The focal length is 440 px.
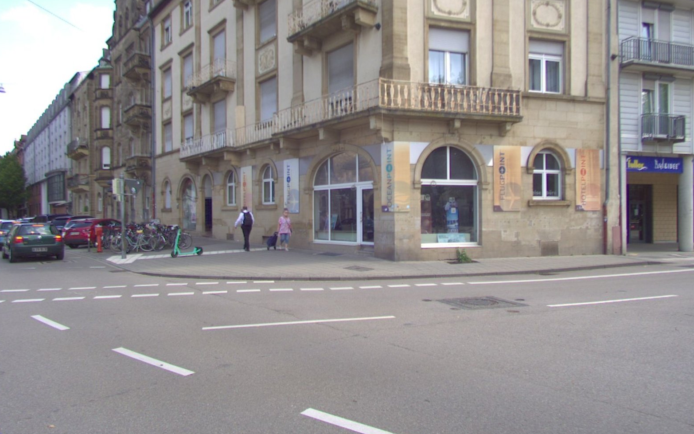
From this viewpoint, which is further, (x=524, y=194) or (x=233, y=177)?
(x=233, y=177)

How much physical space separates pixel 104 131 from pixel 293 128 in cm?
3102

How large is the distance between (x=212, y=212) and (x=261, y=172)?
548 centimetres

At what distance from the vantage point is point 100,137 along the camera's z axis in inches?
1566

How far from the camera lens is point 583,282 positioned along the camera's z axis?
12.0 meters

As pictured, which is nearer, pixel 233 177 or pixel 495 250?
pixel 495 250

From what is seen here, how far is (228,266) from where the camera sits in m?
15.1

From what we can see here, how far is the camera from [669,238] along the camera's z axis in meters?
23.1

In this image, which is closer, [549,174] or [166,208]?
[549,174]

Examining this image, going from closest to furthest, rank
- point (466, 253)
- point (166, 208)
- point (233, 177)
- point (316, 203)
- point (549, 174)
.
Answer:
point (466, 253) < point (549, 174) < point (316, 203) < point (233, 177) < point (166, 208)

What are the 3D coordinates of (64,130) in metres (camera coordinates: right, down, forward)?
(-38.10, -11.27, 58.53)

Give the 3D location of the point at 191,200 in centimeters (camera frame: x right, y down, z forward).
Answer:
(-968, -100, 2731)

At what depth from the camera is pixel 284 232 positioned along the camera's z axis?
17466mm

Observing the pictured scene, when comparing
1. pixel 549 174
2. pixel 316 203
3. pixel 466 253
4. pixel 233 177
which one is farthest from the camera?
pixel 233 177

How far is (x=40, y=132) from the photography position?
250 ft

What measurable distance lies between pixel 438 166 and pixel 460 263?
271 inches

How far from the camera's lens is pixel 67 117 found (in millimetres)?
57267

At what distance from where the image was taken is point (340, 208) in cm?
1986

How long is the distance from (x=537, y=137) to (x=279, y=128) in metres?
9.93

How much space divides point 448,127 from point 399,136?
1.77 m

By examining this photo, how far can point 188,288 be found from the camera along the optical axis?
10755mm

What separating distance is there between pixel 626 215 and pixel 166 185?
26152mm

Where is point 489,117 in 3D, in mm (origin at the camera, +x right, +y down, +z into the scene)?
(4693, -3198, 14661)
